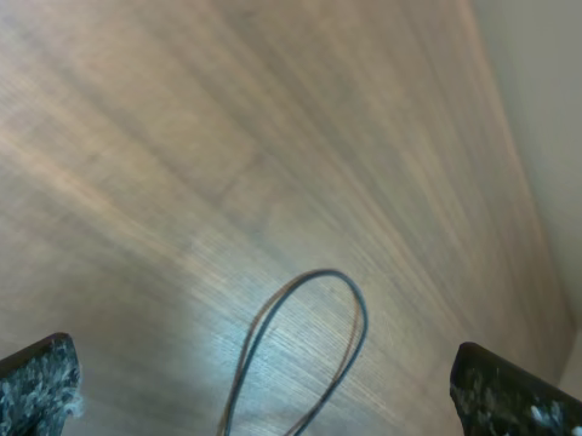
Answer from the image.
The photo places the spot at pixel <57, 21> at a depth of 178 millimeters.
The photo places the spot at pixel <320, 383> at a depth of 347 millimeters.
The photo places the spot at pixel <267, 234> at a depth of 281 millimeters.
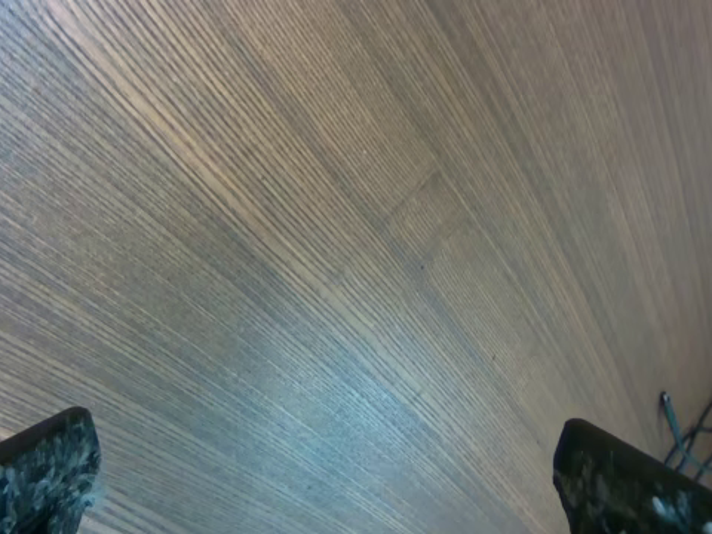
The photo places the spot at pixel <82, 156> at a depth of 170 millimeters.
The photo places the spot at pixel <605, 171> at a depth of 344 millimeters.
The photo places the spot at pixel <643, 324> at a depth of 430 millimeters.
